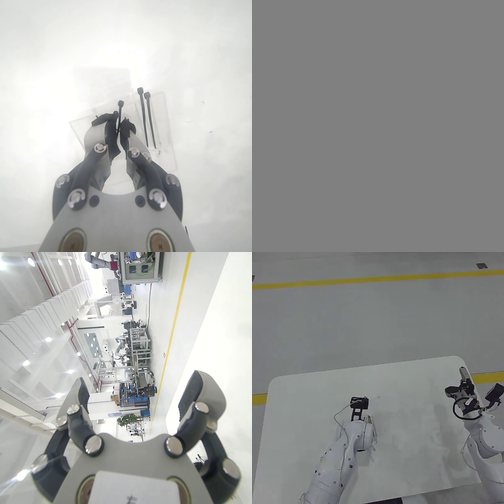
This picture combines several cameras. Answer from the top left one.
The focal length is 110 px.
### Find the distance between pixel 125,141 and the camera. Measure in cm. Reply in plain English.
Pixel 125,141 is at a depth of 11.0cm.

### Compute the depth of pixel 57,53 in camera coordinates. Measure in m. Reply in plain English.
Pixel 57,53 lies at roughly 0.115m from the camera.

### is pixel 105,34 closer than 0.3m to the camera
Yes

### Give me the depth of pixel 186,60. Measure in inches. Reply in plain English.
Pixel 186,60 lies at roughly 4.9in from the camera.

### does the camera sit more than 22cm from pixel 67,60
No

